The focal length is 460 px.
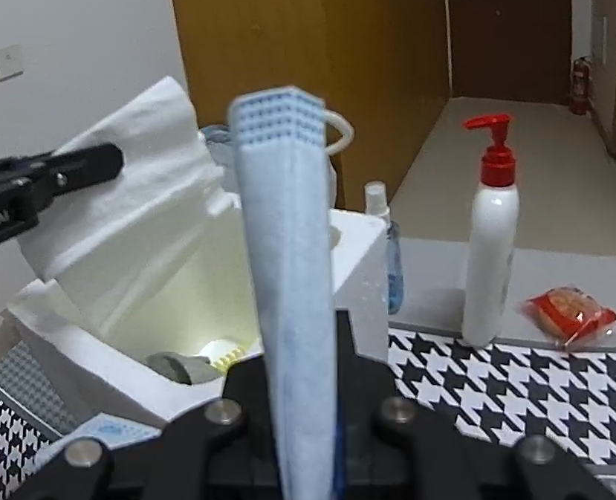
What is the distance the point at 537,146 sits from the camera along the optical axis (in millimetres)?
2589

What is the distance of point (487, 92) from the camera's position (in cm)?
346.3

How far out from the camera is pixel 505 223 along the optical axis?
0.320 m

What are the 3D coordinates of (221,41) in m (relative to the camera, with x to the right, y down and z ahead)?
(-0.306, -0.720, 1.451)

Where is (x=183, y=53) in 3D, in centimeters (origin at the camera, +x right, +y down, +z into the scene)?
(-46.8, -72.4, 153.4)

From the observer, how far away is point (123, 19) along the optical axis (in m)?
1.248

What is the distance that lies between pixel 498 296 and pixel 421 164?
231.0 cm

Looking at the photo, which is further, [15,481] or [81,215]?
[15,481]

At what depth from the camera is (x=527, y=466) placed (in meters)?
0.064

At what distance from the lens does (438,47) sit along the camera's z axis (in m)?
3.034

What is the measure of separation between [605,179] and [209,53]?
213.7cm

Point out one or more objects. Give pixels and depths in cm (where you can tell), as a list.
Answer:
- folded blue face mask (288,220): 7.9 cm
- white pump bottle (489,250): 33.0 cm
- small spray bottle (394,274)
- red snack packet (571,313): 36.4 cm
- houndstooth tablecloth (604,391): 31.0 cm

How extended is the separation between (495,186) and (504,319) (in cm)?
14.9

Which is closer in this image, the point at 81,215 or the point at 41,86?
the point at 81,215

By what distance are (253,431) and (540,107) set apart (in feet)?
12.634

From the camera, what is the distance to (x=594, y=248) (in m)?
1.653

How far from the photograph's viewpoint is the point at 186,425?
7.7 centimetres

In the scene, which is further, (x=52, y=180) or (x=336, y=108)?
(x=336, y=108)
